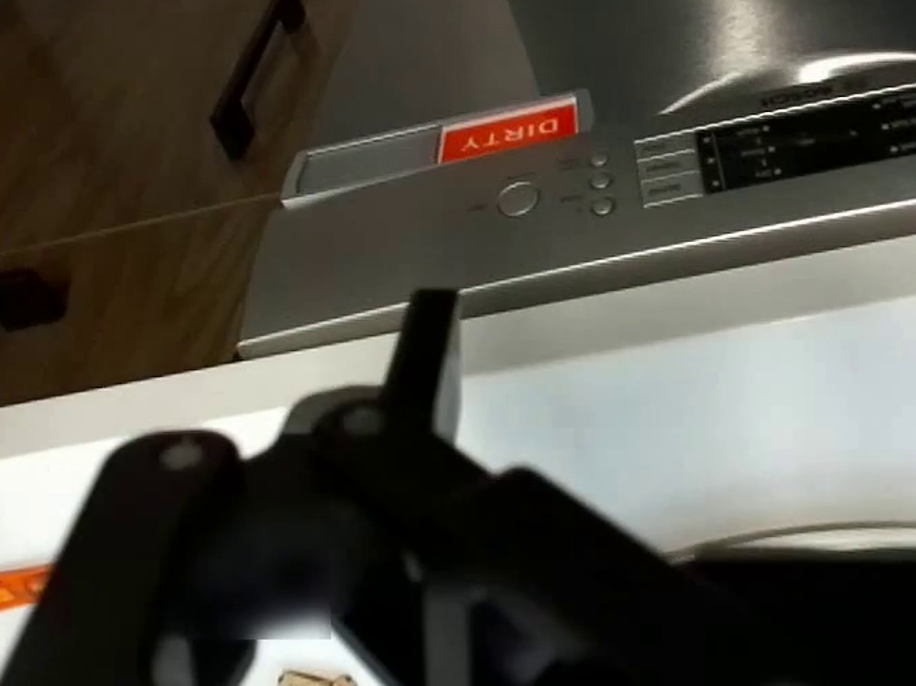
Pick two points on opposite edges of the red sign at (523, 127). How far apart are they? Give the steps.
Physical span ≈ 7.8 cm
Edge pixels: (439, 147), (576, 115)
Span in the image = √((576 - 439)² + (147 - 115)²) = 141 px
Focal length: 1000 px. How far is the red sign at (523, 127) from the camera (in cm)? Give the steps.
Depth = focal length × physical span / span in the image = 1000 × 7.8 / 141 = 55.3 cm
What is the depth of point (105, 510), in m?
0.10
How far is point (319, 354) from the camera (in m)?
0.46
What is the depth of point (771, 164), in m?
0.47
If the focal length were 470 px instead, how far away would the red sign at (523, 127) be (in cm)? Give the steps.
Depth = focal length × physical span / span in the image = 470 × 7.8 / 141 = 26.0 cm
